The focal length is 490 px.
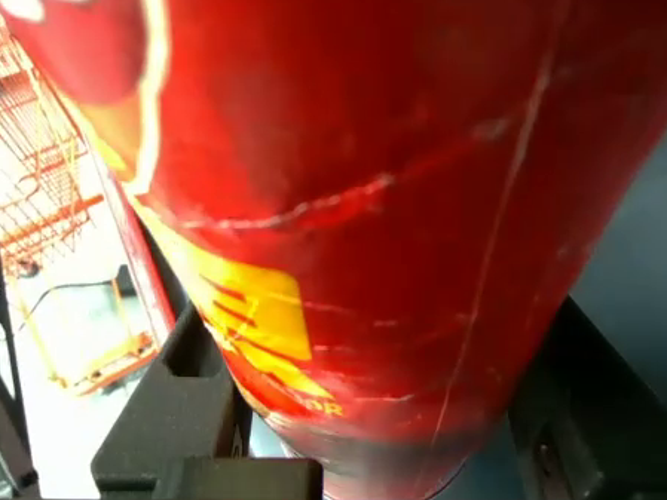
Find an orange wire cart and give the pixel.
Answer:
[45,202]

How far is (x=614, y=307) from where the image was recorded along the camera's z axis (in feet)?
0.785

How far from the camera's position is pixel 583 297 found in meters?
0.246

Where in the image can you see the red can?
(386, 202)

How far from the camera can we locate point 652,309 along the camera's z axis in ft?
0.773

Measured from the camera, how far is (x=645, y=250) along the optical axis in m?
0.256

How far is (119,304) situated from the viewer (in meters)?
1.338

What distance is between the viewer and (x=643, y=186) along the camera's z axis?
283 mm

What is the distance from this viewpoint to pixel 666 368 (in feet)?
0.712

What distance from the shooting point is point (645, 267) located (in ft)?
0.819

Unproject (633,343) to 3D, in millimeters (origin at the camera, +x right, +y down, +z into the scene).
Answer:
(142, 44, 227)
